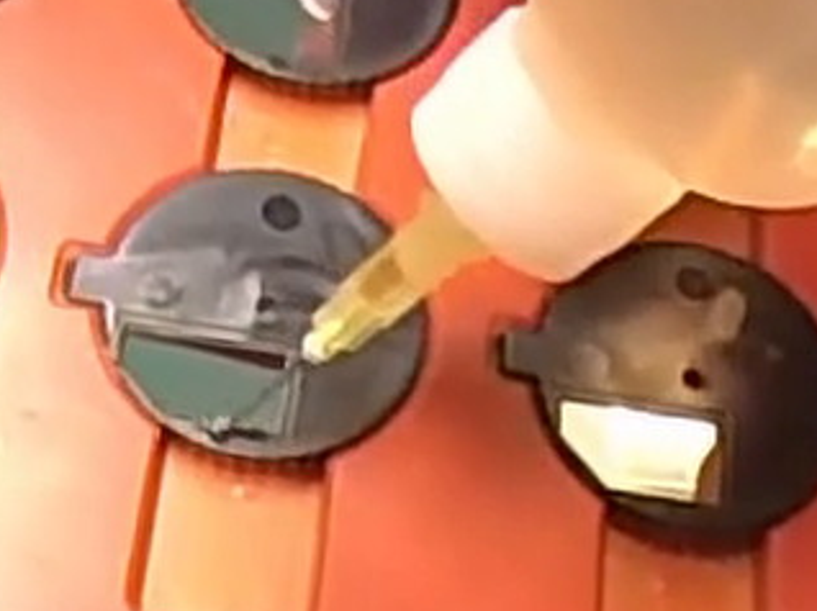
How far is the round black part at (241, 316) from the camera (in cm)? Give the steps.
Endpoints: (97, 314), (428, 314)
True span ≈ 3.0 cm
Span in pixels = 428 - 97 = 331 px
Focal length ≈ 2000 px
Distance from the camera = focal length * true span / span in pixels = 2000 * 3.0 / 331 = 18.1 cm
